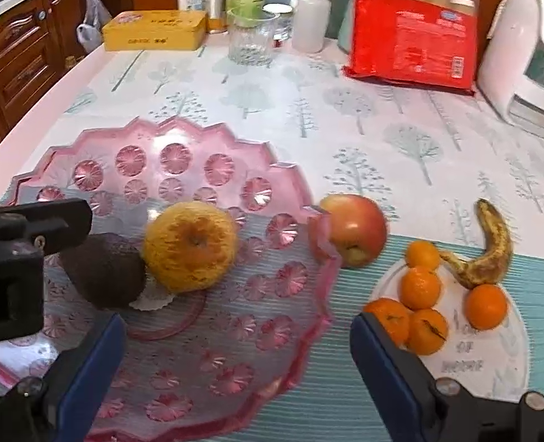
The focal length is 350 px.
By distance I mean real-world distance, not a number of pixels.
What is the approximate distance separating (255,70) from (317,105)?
127mm

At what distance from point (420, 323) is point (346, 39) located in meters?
0.562

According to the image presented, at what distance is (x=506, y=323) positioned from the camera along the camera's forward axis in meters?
0.291

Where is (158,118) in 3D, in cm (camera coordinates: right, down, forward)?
(-14.4, -13.3, 41.0)

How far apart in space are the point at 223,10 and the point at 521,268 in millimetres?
659

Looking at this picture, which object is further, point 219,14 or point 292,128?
point 219,14

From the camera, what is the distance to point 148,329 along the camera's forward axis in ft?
0.807

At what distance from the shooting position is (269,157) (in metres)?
0.286

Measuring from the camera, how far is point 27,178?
24.3 cm

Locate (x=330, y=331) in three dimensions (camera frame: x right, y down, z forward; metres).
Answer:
(0.050, 0.090, 0.270)

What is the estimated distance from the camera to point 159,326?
249mm

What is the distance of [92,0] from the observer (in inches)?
53.81

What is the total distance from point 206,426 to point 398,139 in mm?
425

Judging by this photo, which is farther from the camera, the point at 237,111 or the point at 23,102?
the point at 23,102

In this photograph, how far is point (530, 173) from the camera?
0.468 meters

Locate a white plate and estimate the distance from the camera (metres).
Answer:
(500, 353), 0.269 metres

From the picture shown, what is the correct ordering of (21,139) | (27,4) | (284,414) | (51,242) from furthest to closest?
(27,4), (21,139), (284,414), (51,242)

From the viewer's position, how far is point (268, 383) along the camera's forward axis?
6.94 inches
